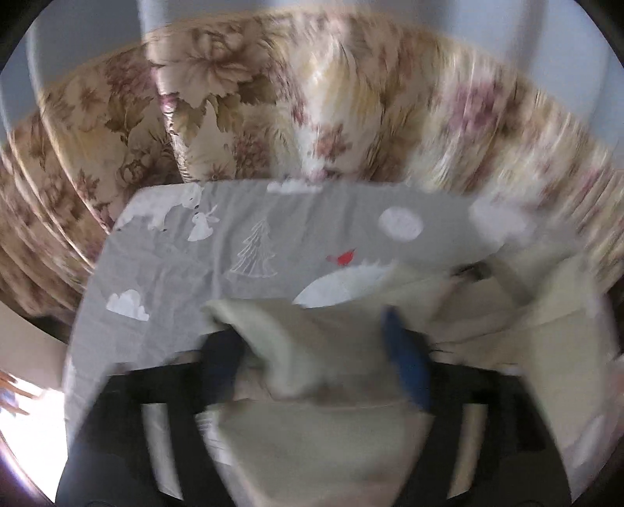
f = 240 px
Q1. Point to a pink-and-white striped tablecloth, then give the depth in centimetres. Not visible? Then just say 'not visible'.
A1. not visible

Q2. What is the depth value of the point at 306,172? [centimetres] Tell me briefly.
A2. Approximately 35.5 centimeters.

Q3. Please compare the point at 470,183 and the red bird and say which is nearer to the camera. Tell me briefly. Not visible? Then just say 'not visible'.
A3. Looks like the red bird.

